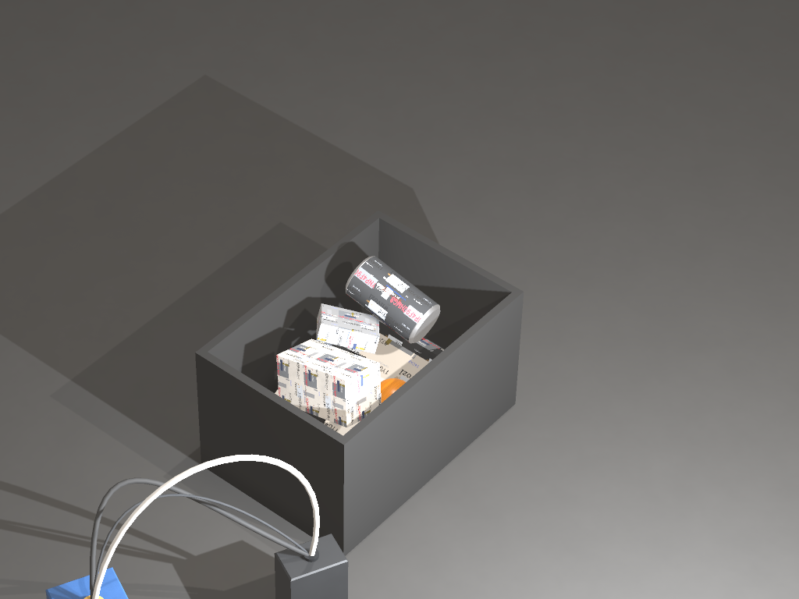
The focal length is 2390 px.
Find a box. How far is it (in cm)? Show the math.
Location: (329, 382)
Endpoints: (277, 364), (381, 401)
Span in the image = √((381 − 277)² + (401 − 364)²) = 110 px
Real span ≈ 14.8 cm
Depth = focal length × real span / span in the image = 2390 × 14.8 / 110 = 321.6 cm
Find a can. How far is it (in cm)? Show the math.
Location: (392, 299)
Endpoints: (354, 269), (430, 328)
Span in the image = √((430 − 354)² + (328 − 269)²) = 96 px
Real span ≈ 13.1 cm
Depth = focal length × real span / span in the image = 2390 × 13.1 / 96 = 326.1 cm
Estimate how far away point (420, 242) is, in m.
3.356
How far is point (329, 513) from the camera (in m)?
3.179
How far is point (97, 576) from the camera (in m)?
2.915
